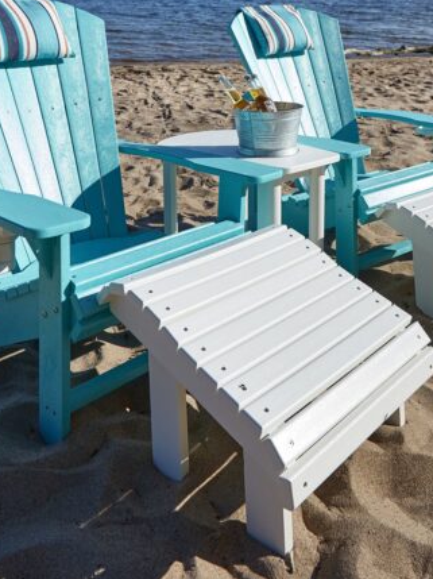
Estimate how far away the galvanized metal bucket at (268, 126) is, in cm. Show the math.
Endpoints: (234, 125), (300, 125)
Actual size ≈ 26.3 cm
Apparent size = 300 - 234 = 66 px
Focal length ≈ 680 px
Distance = focal length · actual size / apparent size = 680 · 26.3 / 66 = 271.0 cm
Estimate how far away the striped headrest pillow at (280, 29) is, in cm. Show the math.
Endpoints: (242, 8), (311, 47)
Actual size ≈ 41.4 cm
Apparent size = √((311 - 242)² + (47 - 8)²) = 79 px
Distance = focal length · actual size / apparent size = 680 · 41.4 / 79 = 356.4 cm
